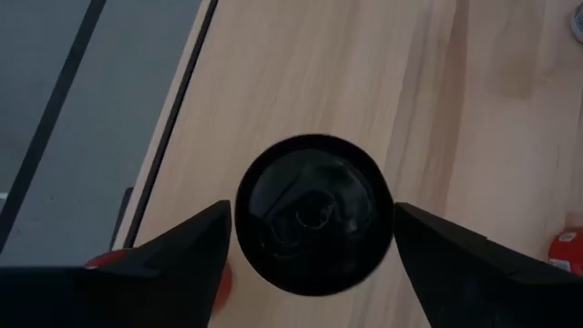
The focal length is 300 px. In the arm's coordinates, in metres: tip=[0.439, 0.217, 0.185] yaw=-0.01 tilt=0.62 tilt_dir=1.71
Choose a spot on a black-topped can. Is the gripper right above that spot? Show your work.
Black-topped can: pixel (313, 220)
Where the gripper would land: (320, 218)
Gap right in the image ≈ -0.002 m
Gap up in the image ≈ -0.001 m
Image right, in the arm's axes = (cos(yaw), sin(yaw)) = (cos(-0.01), sin(-0.01)) = (1.000, -0.010)
Image up, in the arm's axes = (-sin(yaw), cos(yaw)) = (0.010, 1.000)
Move = gap right × image right + gap up × image up = -0.002 × (1.000, -0.010) + (-0.001) × (0.010, 1.000) = (-0.002, -0.001) m
Goal = tip + move = (0.439, 0.217) + (-0.002, -0.001) = (0.437, 0.216) m
Distance to move = √((-0.002)² + (-0.001)²) = 0.002 m
Lined up (within 0.02 m)? 0.002 < 0.02, so yes
